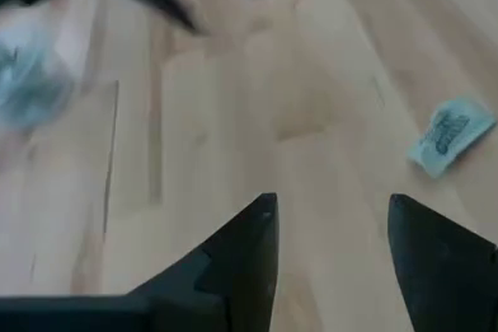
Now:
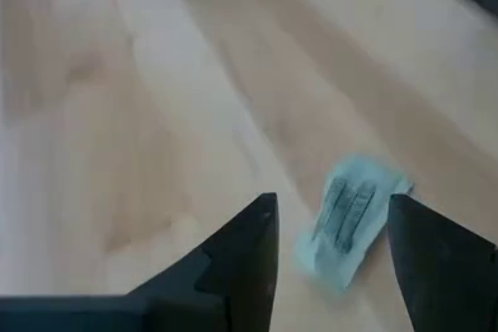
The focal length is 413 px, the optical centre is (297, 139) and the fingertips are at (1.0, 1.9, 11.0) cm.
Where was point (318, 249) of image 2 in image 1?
[423, 150]
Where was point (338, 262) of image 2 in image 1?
[436, 159]
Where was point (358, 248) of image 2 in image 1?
[452, 152]
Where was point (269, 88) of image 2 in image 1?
[398, 46]
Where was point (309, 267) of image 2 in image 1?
[415, 159]
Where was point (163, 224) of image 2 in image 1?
[317, 127]
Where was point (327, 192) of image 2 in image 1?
[433, 118]
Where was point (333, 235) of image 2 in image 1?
[435, 143]
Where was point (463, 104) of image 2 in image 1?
out of view
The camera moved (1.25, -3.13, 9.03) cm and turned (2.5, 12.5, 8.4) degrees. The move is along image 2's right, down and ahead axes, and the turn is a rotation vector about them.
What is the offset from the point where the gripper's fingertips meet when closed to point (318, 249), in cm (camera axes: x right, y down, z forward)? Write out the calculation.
Match in image 1: (423, 150)
Lens distortion: small
With the camera's turn undone = (423, 150) rotated by (-2.5, -12.5, -8.4) degrees = (331, 156)
Disparity in y = 156 - 249 = -93 px
Pixels from centre = 156 - 139 = 17 px
Depth = (focal length * move down - pixels from centre * move ahead) / disparity = (413 * (-3.13) - 17 * 9.03) / (-93) = (-1292.69 - 153.51) / (-93) = -1446.2 / (-93) = 15.6 cm
Right of the camera = (x - centre x) * depth / focal length = (318 - 297) * 15.6 / 413 = 0.8 cm
Down from the camera = (y - centre y) * depth / focal length = (249 - 139) * 15.6 / 413 = 4.2 cm
From the fingertips = (right, down, depth) - fingertips = (0.8, 4.2, 15.6) - (1.0, 1.9, 11.0) = (-0.2, 2.3, 4.6) cm
Is that point where the fingertips would close? no
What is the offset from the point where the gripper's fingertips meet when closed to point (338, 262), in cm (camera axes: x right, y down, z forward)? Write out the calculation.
Match in image 1: (436, 159)
Lens distortion: small
With the camera's turn undone = (436, 159) rotated by (-2.5, -12.5, -8.4) degrees = (344, 163)
Disparity in y = 163 - 262 = -99 px
Pixels from centre = 163 - 139 = 24 px
Depth = (focal length * move down - pixels from centre * move ahead) / disparity = (413 * (-3.13) - 24 * 9.03) / (-99) = (-1292.69 - 216.72) / (-99) = -1509.41 / (-99) = 15.2 cm
Right of the camera = (x - centre x) * depth / focal length = (338 - 297) * 15.2 / 413 = 1.5 cm
Down from the camera = (y - centre y) * depth / focal length = (262 - 139) * 15.2 / 413 = 4.5 cm
From the fingertips = (right, down, depth) - fingertips = (1.5, 4.5, 15.2) - (1.0, 1.9, 11.0) = (0.5, 2.6, 4.2) cm
Is that point where the fingertips would close? no
